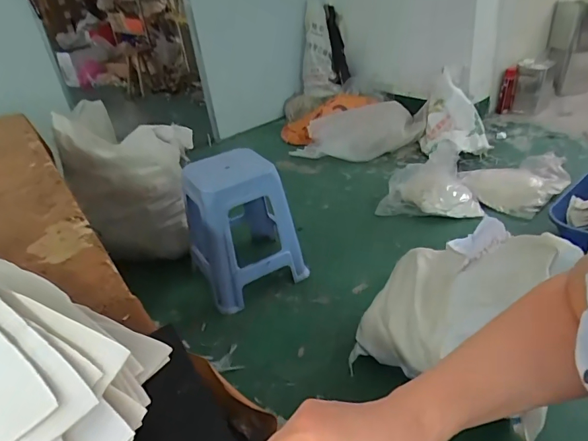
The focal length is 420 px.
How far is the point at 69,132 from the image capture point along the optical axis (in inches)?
58.60

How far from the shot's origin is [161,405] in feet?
1.349

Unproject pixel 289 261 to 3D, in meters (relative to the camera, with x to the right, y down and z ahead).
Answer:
(-0.018, 0.150, 1.539)

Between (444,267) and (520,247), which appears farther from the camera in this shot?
(444,267)

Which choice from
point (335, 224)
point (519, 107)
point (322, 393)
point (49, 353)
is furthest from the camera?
point (519, 107)

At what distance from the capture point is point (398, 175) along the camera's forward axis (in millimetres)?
2001

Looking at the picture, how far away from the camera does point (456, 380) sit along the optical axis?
13.14 inches

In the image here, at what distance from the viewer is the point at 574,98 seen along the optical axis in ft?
7.632

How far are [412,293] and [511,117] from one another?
174.4cm

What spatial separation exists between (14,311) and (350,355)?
1036 mm

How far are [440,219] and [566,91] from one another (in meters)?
1.227

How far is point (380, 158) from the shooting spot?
7.777 ft

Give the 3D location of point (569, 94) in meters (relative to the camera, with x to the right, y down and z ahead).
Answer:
(1.505, -0.692, 2.319)

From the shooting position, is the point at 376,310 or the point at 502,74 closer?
the point at 376,310

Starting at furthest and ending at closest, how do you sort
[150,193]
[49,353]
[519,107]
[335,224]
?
1. [519,107]
2. [335,224]
3. [150,193]
4. [49,353]

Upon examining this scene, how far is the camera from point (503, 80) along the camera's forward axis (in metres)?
2.322

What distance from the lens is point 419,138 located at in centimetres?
236.9

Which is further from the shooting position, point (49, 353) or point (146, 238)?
point (146, 238)

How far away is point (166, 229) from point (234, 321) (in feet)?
1.536

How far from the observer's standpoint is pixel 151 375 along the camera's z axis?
439 millimetres

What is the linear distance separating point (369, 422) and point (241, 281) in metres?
1.223

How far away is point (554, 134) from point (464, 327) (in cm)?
175.6

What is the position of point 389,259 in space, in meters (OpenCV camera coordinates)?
(0.377, 0.153, 1.676)
